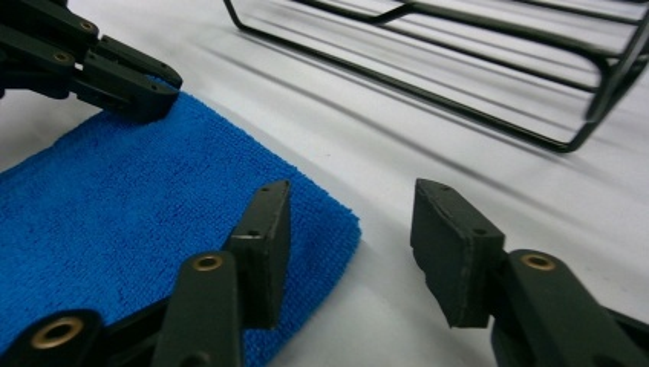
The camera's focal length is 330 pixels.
Give me the range from the camera to the surface at (423, 130). Answer in millimeters. Leave out the unit.
148
Give me the range from the camera to the surface at (415, 217). Answer in millimeters. Leave out the unit.
95
Give me the range from the camera to the surface at (282, 136). Answer in millimeters. Leave out the unit.
161
Give me the range from the camera to the surface at (332, 303). Answer in millimeters. Leave out the unit.
108
Give me the range from the camera to the surface at (72, 266). Answer in millimeters. Leave out the unit.
123
Give me the range from the camera to the surface at (103, 144). Answer in millimeters. Leave out the unit.
167
